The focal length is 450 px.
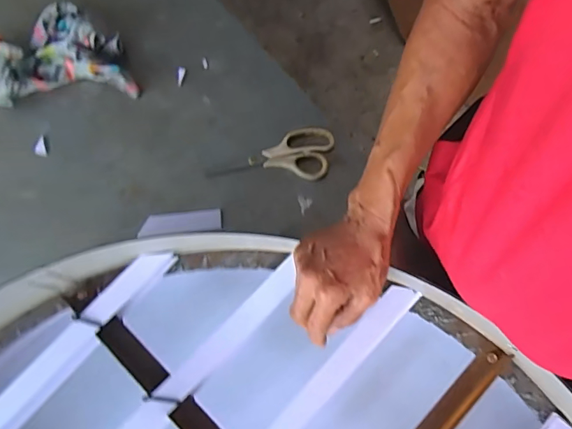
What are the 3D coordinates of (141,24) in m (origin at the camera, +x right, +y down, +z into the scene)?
(-0.225, -0.304, 0.773)

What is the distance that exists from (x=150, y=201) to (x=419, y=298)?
40.4 cm

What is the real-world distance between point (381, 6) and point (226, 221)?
1.295m

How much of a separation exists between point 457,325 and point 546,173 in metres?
0.295

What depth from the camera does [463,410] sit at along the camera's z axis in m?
0.445

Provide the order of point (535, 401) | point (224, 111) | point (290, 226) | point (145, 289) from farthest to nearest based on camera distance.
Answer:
point (224, 111) > point (290, 226) > point (145, 289) > point (535, 401)

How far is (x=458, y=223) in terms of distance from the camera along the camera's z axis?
37.3cm

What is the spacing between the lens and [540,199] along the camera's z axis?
0.256 m

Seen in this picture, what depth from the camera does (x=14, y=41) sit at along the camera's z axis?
76.3 cm

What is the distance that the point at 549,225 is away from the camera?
0.261 metres

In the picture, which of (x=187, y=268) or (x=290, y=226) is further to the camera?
(x=290, y=226)

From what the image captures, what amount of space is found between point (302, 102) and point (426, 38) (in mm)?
313

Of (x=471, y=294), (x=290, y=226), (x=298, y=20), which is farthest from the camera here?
(x=298, y=20)

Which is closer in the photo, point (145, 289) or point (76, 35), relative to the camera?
point (145, 289)

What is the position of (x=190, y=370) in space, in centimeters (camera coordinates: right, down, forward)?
(-10.2, 17.2, 51.1)

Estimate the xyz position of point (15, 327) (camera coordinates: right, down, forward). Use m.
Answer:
(-0.312, 0.133, 0.574)

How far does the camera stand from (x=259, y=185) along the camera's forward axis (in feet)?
2.176

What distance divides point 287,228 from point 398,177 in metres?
0.250

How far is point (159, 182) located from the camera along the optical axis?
69.3 centimetres

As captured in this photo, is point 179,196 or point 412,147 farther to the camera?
point 179,196

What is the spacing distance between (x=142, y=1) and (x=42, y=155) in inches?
11.64

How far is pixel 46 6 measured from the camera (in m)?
0.757

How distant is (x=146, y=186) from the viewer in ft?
2.271
